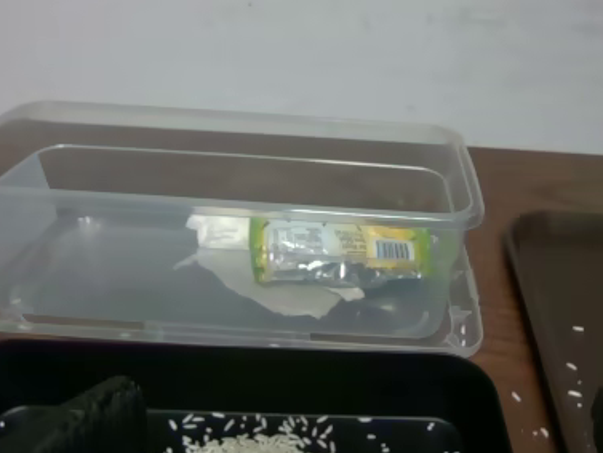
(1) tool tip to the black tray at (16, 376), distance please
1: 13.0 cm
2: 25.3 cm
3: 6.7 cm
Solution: 2: 25.3 cm
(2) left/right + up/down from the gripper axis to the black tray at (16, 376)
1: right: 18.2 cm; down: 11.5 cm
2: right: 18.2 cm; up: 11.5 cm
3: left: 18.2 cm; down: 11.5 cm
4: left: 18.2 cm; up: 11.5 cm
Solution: 3: left: 18.2 cm; down: 11.5 cm
